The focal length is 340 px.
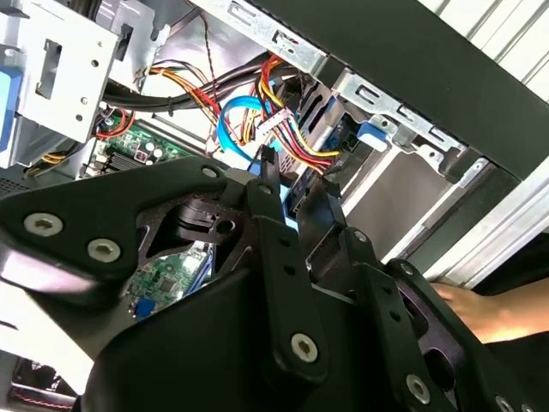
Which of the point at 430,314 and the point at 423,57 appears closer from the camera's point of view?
the point at 430,314

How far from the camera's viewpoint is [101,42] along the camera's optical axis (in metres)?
0.159

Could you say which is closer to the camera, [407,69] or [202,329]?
[202,329]

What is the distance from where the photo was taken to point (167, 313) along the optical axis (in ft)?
0.217

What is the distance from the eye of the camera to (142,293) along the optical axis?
1.486 ft

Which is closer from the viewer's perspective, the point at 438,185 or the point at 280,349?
the point at 280,349

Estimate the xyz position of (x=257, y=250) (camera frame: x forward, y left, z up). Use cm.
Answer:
(8.7, 0.4, -1.2)

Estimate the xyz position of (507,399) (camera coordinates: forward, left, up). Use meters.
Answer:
(0.080, -0.056, -0.046)

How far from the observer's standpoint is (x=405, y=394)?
6.5 cm

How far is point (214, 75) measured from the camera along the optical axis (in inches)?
12.38

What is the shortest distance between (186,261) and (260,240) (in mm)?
360

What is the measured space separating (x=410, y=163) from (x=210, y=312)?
251 mm

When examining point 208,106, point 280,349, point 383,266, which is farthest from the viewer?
point 208,106

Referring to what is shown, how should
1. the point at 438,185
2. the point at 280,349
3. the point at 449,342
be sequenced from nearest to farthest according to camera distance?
1. the point at 280,349
2. the point at 449,342
3. the point at 438,185

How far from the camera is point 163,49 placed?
299mm

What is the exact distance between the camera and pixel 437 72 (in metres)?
0.160

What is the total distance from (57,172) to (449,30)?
381 mm

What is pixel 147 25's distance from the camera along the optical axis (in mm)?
247

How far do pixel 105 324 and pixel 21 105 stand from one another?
162mm

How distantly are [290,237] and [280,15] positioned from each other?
0.342ft

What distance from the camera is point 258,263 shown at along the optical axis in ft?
0.275

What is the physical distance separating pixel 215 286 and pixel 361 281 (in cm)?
4.3

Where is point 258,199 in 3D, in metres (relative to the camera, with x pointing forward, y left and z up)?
(0.110, 0.005, 0.002)
